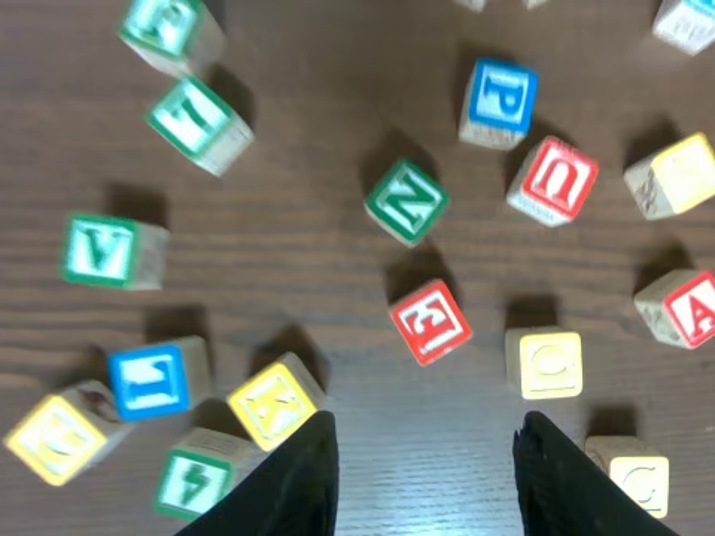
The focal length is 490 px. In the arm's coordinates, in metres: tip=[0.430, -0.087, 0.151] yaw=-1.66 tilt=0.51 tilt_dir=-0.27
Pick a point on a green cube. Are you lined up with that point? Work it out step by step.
Green cube: at (116, 246)
Going straight down, the gripper lands at: (390, 346)
Offset right in the picture ~ -0.124 m
Offset up in the picture ~ 0.047 m
Picture right, in the arm's axes = (cos(yaw), sin(yaw)) = (cos(-1.66), sin(-1.66)) = (-0.089, -0.996)
Picture up, in the arm's axes = (-sin(yaw), cos(yaw)) = (0.996, -0.089)
Move = offset right * picture right + offset up * picture up = -0.124 * (-0.089, -0.996) + 0.047 * (0.996, -0.089) = (0.058, 0.119) m
New position = tip + move = (0.430, -0.087) + (0.058, 0.119) = (0.488, 0.032) m
Length of the move = sqrt(0.058**2 + 0.119**2) = 0.132 m
Lined up (within 0.02 m)? 0.132 >= 0.02, so no
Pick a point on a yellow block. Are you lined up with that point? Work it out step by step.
Yellow block: at (690, 173)
Going straight down, the gripper lands at: (390, 346)
Offset right in the picture ~ 0.144 m
Offset up in the picture ~ 0.088 m
Picture right, in the arm's axes = (cos(yaw), sin(yaw)) = (cos(-1.66), sin(-1.66)) = (-0.089, -0.996)
Picture up, in the arm's axes = (-sin(yaw), cos(yaw)) = (0.996, -0.089)
Move = offset right * picture right + offset up * picture up = 0.144 * (-0.089, -0.996) + 0.088 * (0.996, -0.089) = (0.075, -0.151) m
New position = tip + move = (0.430, -0.087) + (0.075, -0.151) = (0.505, -0.238) m
Length of the move = sqrt(0.075**2 + (-0.151)**2) = 0.169 m
Lined up (within 0.02 m)? 0.169 >= 0.02, so no
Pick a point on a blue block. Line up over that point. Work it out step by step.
Blue block: at (504, 82)
Going straight down, the gripper lands at: (390, 346)
Offset right in the picture ~ 0.050 m
Offset up in the picture ~ 0.128 m
Picture right, in the arm's axes = (cos(yaw), sin(yaw)) = (cos(-1.66), sin(-1.66)) = (-0.089, -0.996)
Picture up, in the arm's axes = (-sin(yaw), cos(yaw)) = (0.996, -0.089)
Move = offset right * picture right + offset up * picture up = 0.050 * (-0.089, -0.996) + 0.128 * (0.996, -0.089) = (0.123, -0.061) m
New position = tip + move = (0.430, -0.087) + (0.123, -0.061) = (0.553, -0.148) m
Length of the move = sqrt(0.123**2 + (-0.061)**2) = 0.137 m
Already lined up (within 0.02 m)? 0.137 >= 0.02, so no
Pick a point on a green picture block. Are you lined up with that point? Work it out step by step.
Green picture block: at (408, 201)
Going straight down, the gripper lands at: (390, 346)
Offset right in the picture ~ 0.006 m
Offset up in the picture ~ 0.070 m
Picture right, in the arm's axes = (cos(yaw), sin(yaw)) = (cos(-1.66), sin(-1.66)) = (-0.089, -0.996)
Picture up, in the arm's axes = (-sin(yaw), cos(yaw)) = (0.996, -0.089)
Move = offset right * picture right + offset up * picture up = 0.006 * (-0.089, -0.996) + 0.070 * (0.996, -0.089) = (0.069, -0.012) m
New position = tip + move = (0.430, -0.087) + (0.069, -0.012) = (0.499, -0.099) m
Length of the move = sqrt(0.069**2 + (-0.012)**2) = 0.070 m
Lined up (within 0.02 m)? 0.070 >= 0.02, so no
